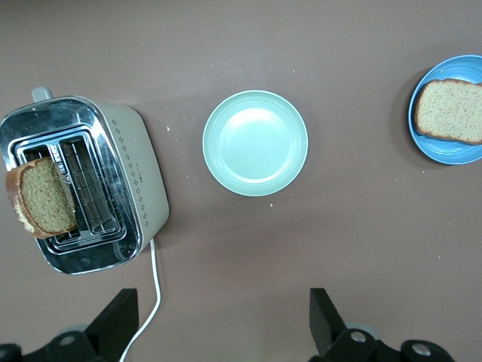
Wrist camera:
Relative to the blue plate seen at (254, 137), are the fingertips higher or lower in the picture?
lower

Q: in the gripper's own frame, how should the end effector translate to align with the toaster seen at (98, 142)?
186 mm left and 98 mm up

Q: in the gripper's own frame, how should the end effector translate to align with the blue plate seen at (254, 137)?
32 mm right and 116 mm up

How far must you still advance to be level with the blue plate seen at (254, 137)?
409 mm

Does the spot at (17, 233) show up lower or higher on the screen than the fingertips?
higher

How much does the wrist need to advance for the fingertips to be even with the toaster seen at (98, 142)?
236 mm

